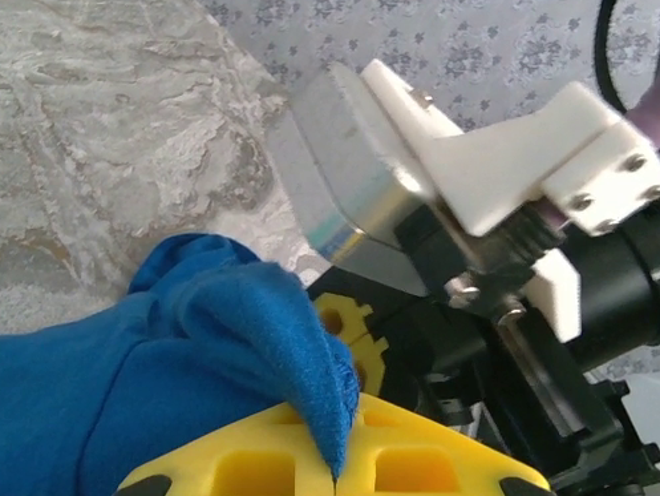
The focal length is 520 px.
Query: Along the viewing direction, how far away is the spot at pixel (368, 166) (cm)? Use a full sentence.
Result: The z-distance from the camera to the spot at pixel (368, 166) is 9.6cm.
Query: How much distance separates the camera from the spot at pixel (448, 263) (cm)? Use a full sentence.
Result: The depth of the spot at pixel (448, 263) is 9.8cm.
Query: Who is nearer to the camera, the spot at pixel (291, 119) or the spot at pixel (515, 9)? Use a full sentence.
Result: When the spot at pixel (291, 119) and the spot at pixel (515, 9) are compared by distance to the camera, the closer is the spot at pixel (291, 119).
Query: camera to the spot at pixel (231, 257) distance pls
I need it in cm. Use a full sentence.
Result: The spot at pixel (231, 257) is at a depth of 38.5cm.
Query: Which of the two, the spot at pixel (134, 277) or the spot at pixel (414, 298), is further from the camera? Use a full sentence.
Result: Of the spot at pixel (134, 277) and the spot at pixel (414, 298), the one sitting further away is the spot at pixel (134, 277).
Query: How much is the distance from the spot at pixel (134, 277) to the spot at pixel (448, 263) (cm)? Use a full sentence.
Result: In the real scene, the spot at pixel (134, 277) and the spot at pixel (448, 263) are separated by 29.9cm, point to point.
